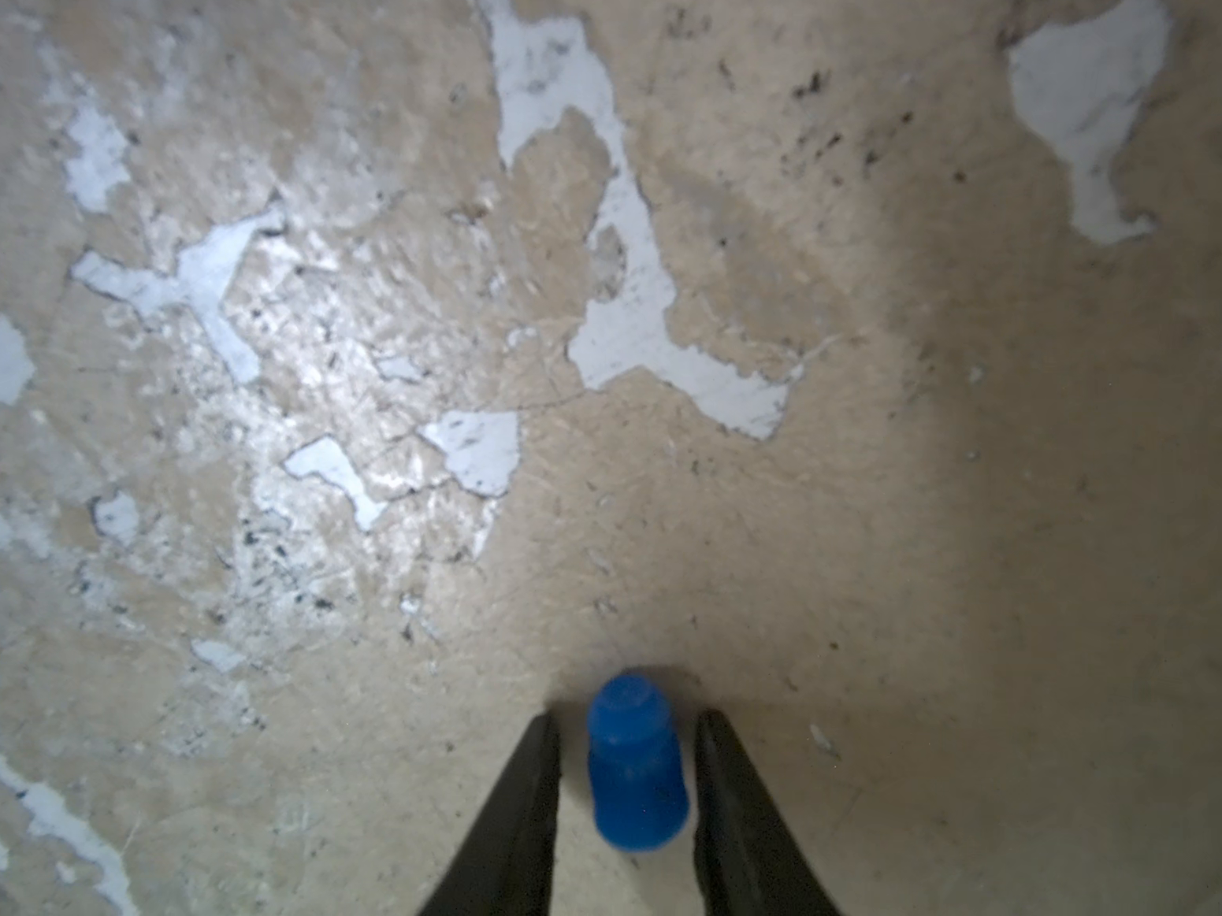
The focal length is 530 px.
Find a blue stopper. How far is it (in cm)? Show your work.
Location: (637, 772)
Edges: (589, 769), (681, 755)
Size in the image = √((681 − 589)² + (769 − 755)²) = 93 px
Physical size ≈ 1.5 cm
Distance from the camera = focal length × physical size ÷ size in the image = 530 × 1.5 ÷ 93 = 8.5 cm
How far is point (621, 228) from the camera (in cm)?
7.5
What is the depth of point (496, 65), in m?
0.070
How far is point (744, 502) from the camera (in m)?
0.086
